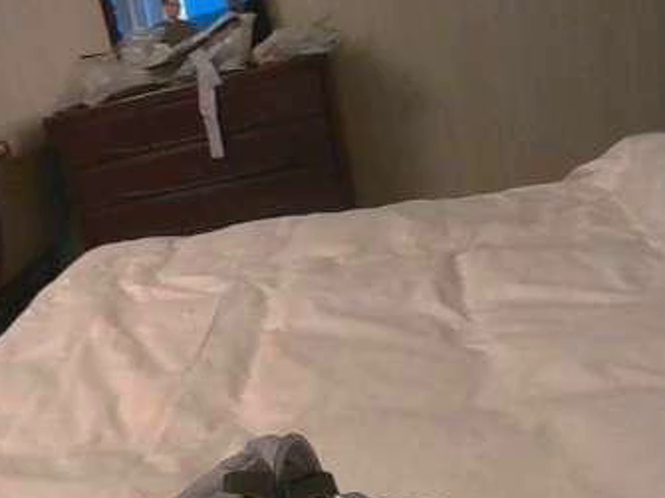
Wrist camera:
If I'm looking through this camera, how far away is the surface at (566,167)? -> 362.5 cm
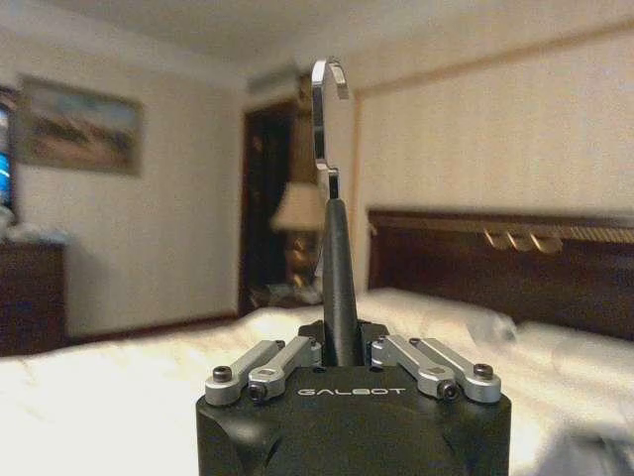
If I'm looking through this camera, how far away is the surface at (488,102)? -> 207.1 cm
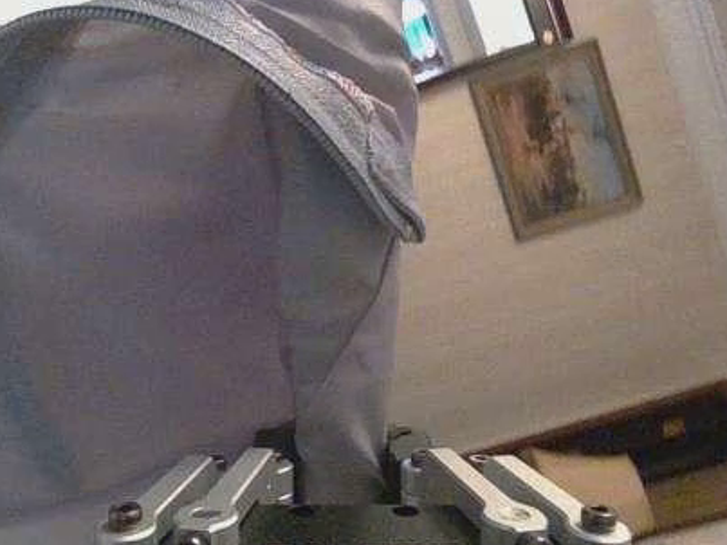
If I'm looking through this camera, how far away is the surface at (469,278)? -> 366.3 cm
